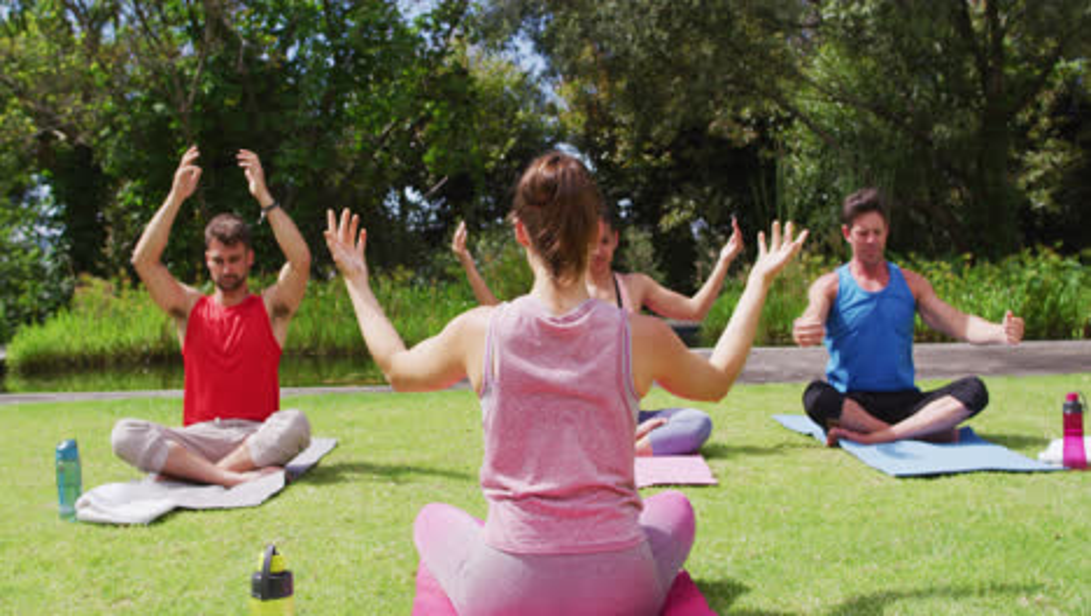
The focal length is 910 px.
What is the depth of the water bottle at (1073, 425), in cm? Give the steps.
Edges: (1075, 392), (1075, 469)
Actual size ≈ 37.6 cm
Size in the image = 469 - 392 = 77 px
Depth = focal length × actual size / size in the image = 910 × 37.6 / 77 = 444.4 cm
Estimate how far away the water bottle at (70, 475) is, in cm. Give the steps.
Edges: (66, 439), (71, 520)
Actual size ≈ 35.7 cm
Size in the image = √((71 - 66)² + (520 - 439)²) = 81 px
Depth = focal length × actual size / size in the image = 910 × 35.7 / 81 = 401.1 cm
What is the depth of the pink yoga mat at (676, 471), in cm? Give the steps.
Edges: (634, 472), (711, 469)
Actual size ≈ 38.1 cm
Size in the image = √((711 - 634)² + (472 - 469)²) = 77 px
Depth = focal length × actual size / size in the image = 910 × 38.1 / 77 = 450.3 cm
